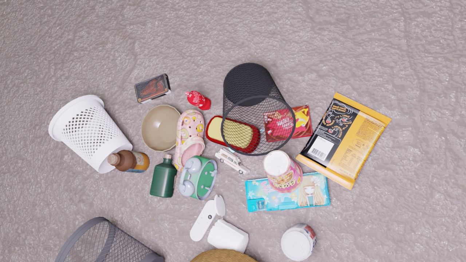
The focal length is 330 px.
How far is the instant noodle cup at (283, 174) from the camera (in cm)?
87.6
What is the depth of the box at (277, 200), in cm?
92.8
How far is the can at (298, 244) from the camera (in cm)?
85.2
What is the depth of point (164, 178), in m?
1.014
